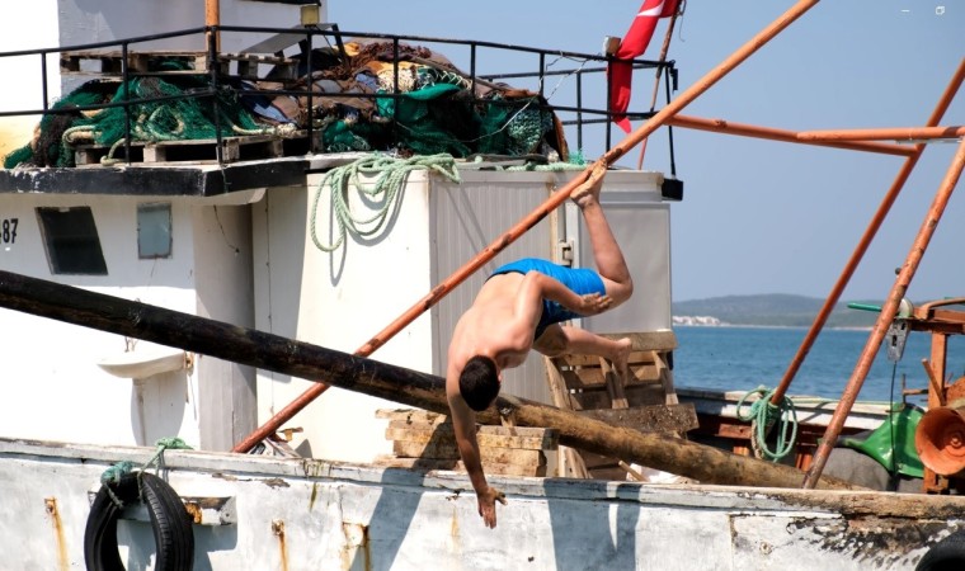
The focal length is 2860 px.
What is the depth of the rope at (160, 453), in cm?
1750.0
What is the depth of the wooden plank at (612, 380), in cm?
2026.6
